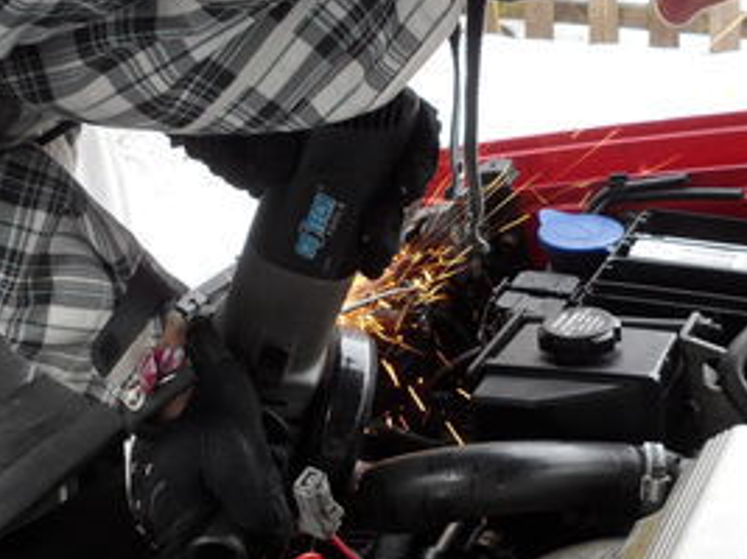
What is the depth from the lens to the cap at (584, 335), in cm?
92.0
